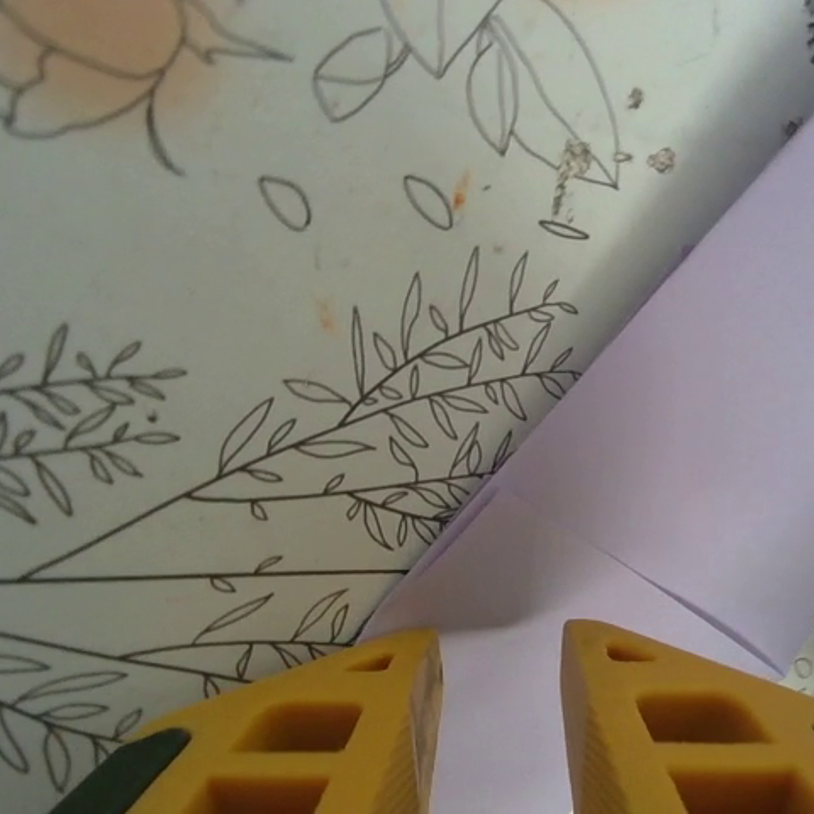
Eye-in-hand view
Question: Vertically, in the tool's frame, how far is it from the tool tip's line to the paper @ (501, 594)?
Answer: up by 0.6 cm

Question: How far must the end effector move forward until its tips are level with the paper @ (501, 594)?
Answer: 0.6 cm

